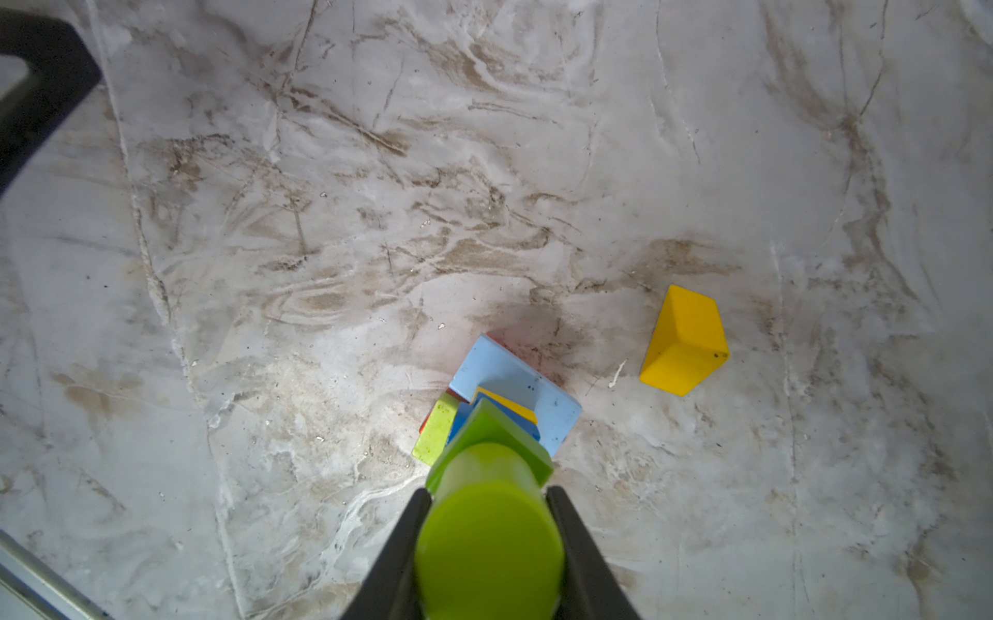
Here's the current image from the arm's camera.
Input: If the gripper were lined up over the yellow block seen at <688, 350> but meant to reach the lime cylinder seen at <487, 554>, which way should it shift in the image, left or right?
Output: Left
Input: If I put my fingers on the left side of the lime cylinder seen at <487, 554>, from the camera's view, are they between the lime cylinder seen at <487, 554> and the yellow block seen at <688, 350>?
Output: No
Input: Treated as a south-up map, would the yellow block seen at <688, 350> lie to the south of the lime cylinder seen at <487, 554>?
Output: Yes
